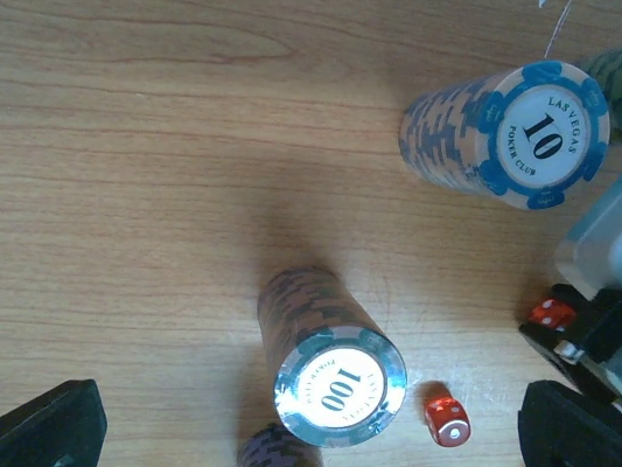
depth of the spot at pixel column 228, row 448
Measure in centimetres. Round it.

20

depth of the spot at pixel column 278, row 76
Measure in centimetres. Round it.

18

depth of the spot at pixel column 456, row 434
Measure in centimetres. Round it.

20

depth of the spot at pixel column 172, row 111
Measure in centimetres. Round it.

17

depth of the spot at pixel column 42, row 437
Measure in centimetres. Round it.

7

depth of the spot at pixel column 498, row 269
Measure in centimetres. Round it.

21

